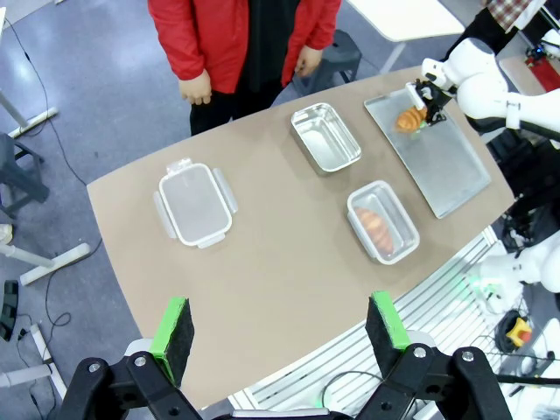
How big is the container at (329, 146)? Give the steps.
Real size ~ 18.4 cm
Edges: (304, 109), (343, 167)
Apparent size = sqrt((343 - 304)**2 + (167 - 109)**2) = 70 px
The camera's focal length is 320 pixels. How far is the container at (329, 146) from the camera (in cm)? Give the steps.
Depth = focal length * real size / apparent size = 320 * 18.4 / 70 = 84.1 cm
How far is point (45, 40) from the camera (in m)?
1.808
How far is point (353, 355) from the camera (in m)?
0.810
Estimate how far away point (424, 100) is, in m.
0.785
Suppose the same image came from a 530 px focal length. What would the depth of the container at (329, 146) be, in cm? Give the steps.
Depth = focal length * real size / apparent size = 530 * 18.4 / 70 = 139.3 cm
